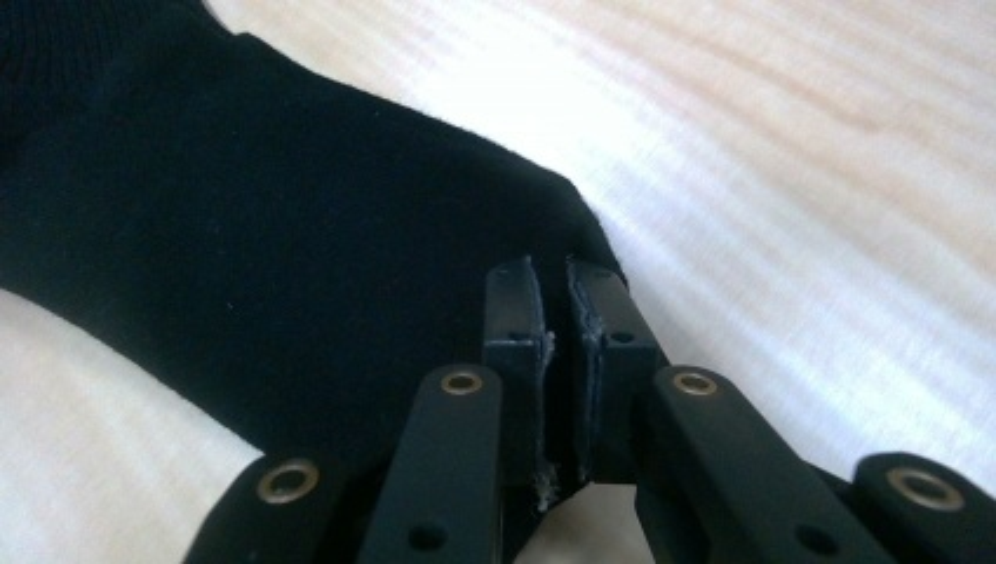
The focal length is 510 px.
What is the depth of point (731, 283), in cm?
11.7
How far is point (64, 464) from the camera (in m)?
0.12
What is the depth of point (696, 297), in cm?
11.6
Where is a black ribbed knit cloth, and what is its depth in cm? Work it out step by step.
Position in the image: (257, 224)
Endpoints: (203, 407), (356, 90)
Size in the image = √((356 − 203)² + (407 − 90)²) = 352 px
Physical size ≈ 8.4 cm
Distance from the camera = focal length × physical size ÷ size in the image = 510 × 8.4 ÷ 352 = 12.2 cm
